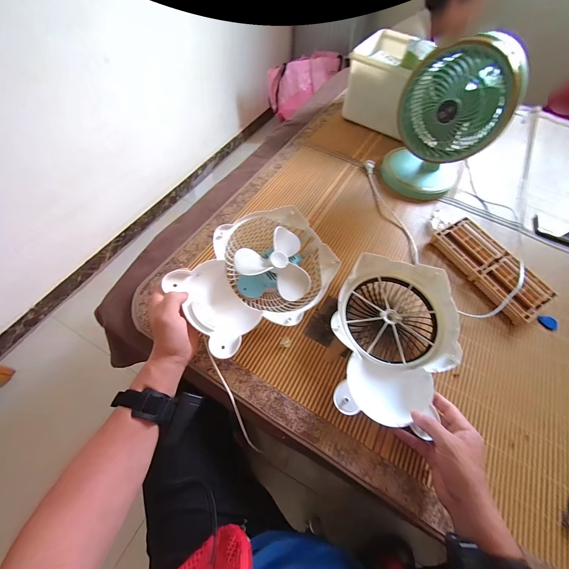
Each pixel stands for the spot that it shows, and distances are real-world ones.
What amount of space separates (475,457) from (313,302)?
321mm

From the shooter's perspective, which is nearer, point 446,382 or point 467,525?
point 467,525

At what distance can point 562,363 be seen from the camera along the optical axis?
50.3 centimetres

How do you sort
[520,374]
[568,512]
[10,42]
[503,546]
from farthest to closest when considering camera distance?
[10,42]
[520,374]
[568,512]
[503,546]

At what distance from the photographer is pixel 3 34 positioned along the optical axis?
0.701 meters

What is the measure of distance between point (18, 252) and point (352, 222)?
1.148m

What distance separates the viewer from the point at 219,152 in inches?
57.38

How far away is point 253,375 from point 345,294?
0.242 m

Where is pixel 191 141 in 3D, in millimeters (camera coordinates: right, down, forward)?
(-473, -723, 1275)

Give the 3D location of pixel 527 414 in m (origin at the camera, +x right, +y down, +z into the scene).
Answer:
(0.450, 0.242, 0.457)

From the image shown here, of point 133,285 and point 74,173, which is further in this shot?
point 74,173

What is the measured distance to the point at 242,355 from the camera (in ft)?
1.603

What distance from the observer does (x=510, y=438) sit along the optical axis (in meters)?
0.438

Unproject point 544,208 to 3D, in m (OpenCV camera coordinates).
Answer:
(0.856, -0.249, 0.815)

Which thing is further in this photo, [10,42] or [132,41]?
[132,41]

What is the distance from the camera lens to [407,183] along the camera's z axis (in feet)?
2.390

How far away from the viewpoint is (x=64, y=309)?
3.446 feet

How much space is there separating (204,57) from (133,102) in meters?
0.399

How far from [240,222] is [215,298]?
15.8 cm

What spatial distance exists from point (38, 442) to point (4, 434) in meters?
0.143

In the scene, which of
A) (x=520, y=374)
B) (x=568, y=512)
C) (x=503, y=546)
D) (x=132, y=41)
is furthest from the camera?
(x=132, y=41)

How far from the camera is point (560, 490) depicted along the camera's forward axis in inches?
15.89

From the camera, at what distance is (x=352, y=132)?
87.3 centimetres
